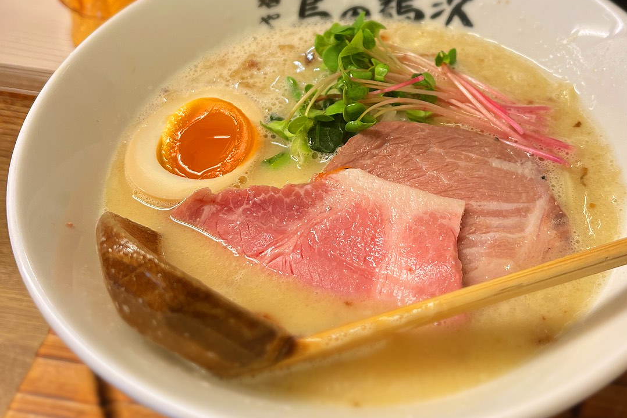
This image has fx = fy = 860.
Input: Longest side of the soft boiled egg half — how long, in meters? Leave out the unit.
Output: 0.050
Input: Quick check: width of the orange egg yolk, in meters? Leave out the unit.
Output: 0.033
Input: The soft boiled egg half at <193, 145> and the pink pork chashu slice at <341, 234>: distance, in meters? Leave out the unit.
Output: 0.065
Input: From the image, estimate how long the pink pork chashu slice at <341, 234> really is. Use meters. Leave out the unit.
Output: 0.085
